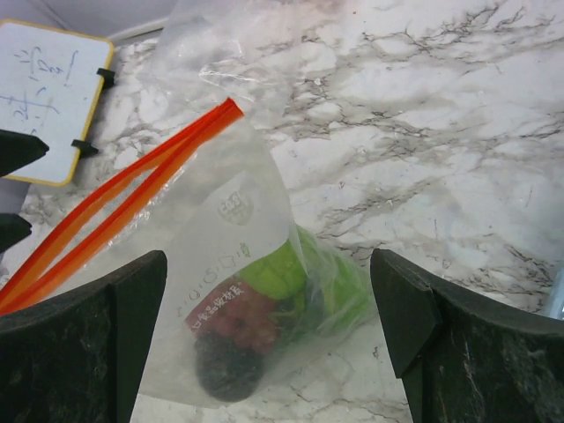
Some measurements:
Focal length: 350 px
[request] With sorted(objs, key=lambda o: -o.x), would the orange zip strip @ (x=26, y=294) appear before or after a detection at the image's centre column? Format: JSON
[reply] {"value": "after"}
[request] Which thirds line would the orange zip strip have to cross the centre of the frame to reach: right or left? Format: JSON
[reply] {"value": "right"}
